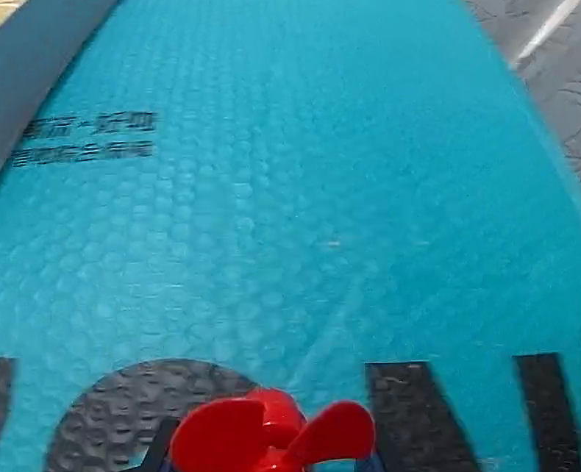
How much distance separates the camera from the point at (29, 249)? (in cm)
14.8 cm
What's the camera's distance to the point at (383, 362)? (in cm)
14.3 cm
From this vantage point, how far off is the point at (162, 52)? (in cm)
23.7 cm
What's the z-distance of the point at (528, 368) from the camera? (in cm)
14.9 cm
What's the distance to the point at (90, 141) from the camera position? (in cm)
18.6 cm
Camera distance of the point at (90, 210)? (in cm)
16.3 cm
Depth to the point at (204, 320), please. (in cm)
14.2 cm
